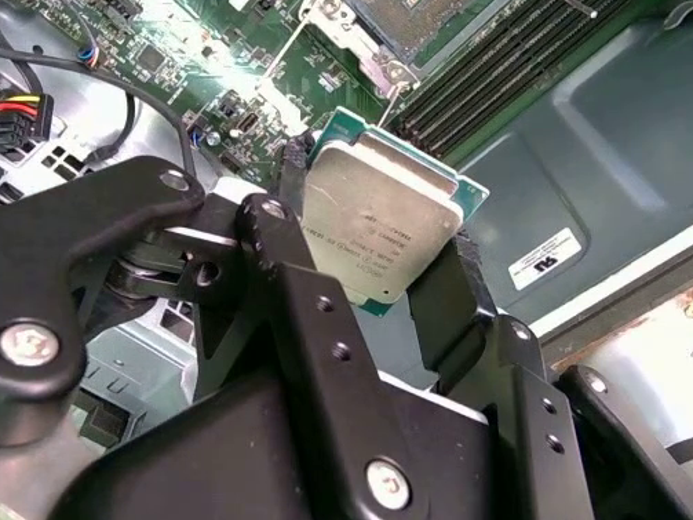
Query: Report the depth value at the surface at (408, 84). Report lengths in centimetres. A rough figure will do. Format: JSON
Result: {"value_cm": 29}
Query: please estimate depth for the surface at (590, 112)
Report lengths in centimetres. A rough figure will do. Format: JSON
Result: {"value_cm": 26}
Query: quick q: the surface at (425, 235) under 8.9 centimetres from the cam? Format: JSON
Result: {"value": false}
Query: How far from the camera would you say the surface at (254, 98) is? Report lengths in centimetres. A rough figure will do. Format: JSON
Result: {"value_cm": 30}
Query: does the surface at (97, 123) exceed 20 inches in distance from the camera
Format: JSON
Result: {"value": false}
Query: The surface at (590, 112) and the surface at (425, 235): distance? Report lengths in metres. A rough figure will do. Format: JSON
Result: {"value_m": 0.16}
